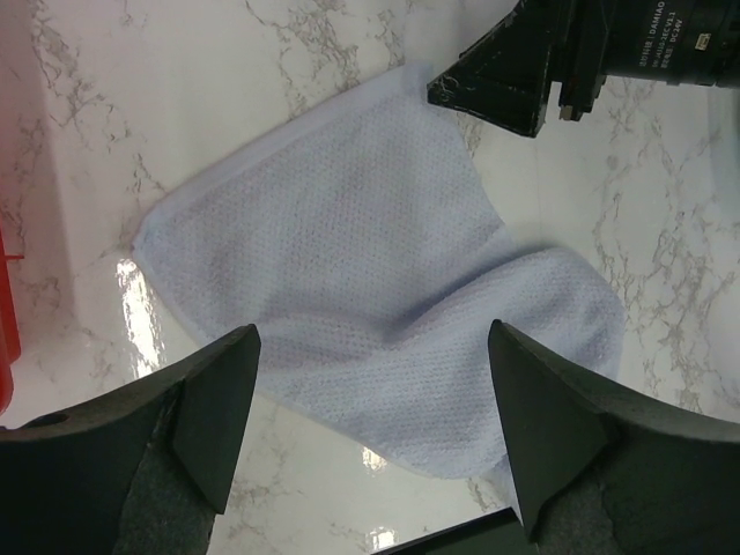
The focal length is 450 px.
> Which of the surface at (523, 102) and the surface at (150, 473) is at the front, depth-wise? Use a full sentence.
Looking at the surface at (523, 102) and the surface at (150, 473), the camera sits closer to the surface at (150, 473).
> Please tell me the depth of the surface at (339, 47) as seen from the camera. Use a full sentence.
The z-distance from the camera to the surface at (339, 47) is 304 millimeters.
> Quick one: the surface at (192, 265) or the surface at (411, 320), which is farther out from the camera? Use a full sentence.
Of the surface at (411, 320) and the surface at (192, 265), the one farther from the camera is the surface at (411, 320).
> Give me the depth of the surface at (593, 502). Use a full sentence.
Measured from the camera, the surface at (593, 502) is 78 millimeters away.
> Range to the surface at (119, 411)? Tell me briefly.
The surface at (119, 411) is at a depth of 79 millimeters.
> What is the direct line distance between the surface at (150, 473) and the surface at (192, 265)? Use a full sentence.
The surface at (150, 473) and the surface at (192, 265) are 220 millimeters apart.
